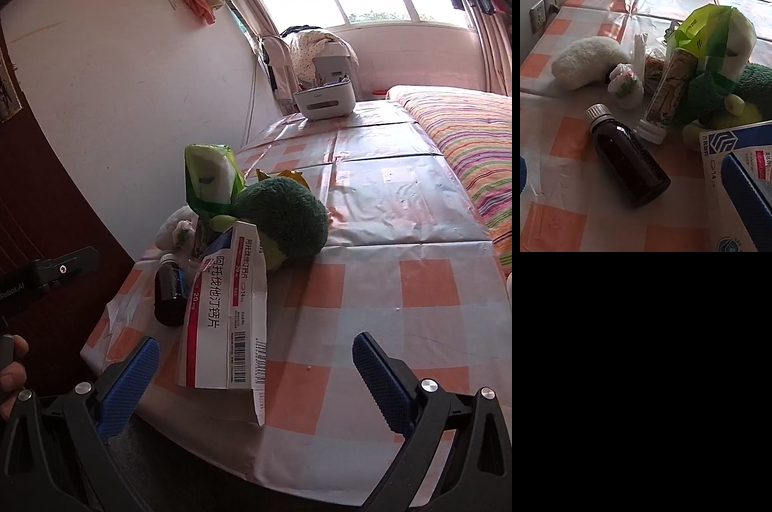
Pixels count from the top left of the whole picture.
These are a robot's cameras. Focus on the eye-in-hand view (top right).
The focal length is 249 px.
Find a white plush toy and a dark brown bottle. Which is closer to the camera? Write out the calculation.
White plush toy: pixel (583, 63), depth ≈ 30.0 cm
Dark brown bottle: pixel (628, 156), depth ≈ 22.1 cm
Comparison: 22.1 < 30.0
Closer: dark brown bottle
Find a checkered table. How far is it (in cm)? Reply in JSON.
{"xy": [605, 232], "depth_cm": 20.1}
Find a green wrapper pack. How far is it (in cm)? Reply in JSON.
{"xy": [718, 37], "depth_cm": 20.2}
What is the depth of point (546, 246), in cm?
18.5
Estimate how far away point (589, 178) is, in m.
0.24
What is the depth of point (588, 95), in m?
0.32
